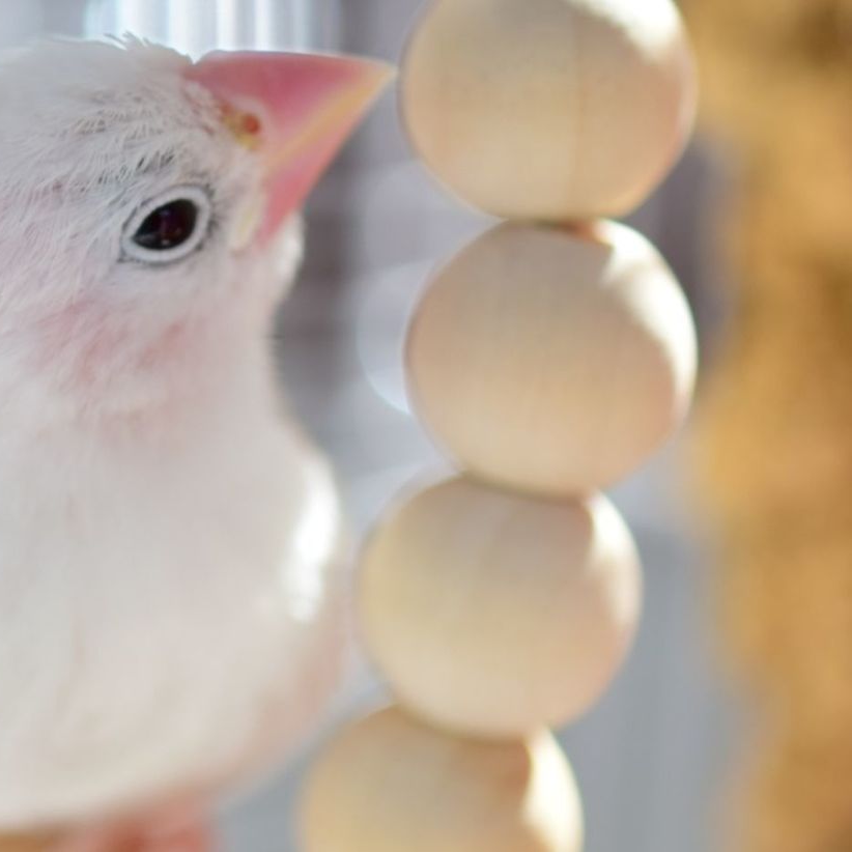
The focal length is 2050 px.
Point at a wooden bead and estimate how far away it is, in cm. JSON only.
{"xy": [551, 356], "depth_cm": 9.9}
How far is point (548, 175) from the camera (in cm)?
9.9
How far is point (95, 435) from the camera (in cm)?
12.0
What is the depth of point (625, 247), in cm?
10.2
